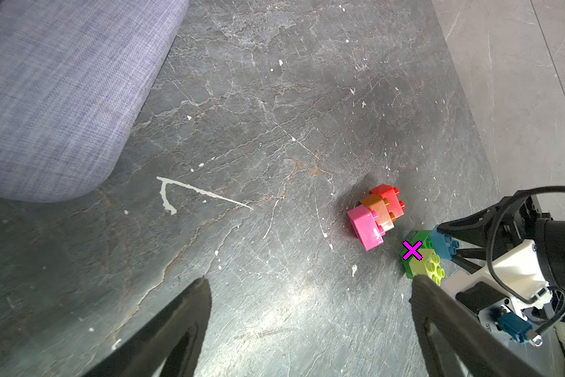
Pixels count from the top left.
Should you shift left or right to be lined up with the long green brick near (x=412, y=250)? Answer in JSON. {"value": "right"}
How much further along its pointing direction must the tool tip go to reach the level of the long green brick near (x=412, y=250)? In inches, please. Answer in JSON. {"value_in": 5.9}
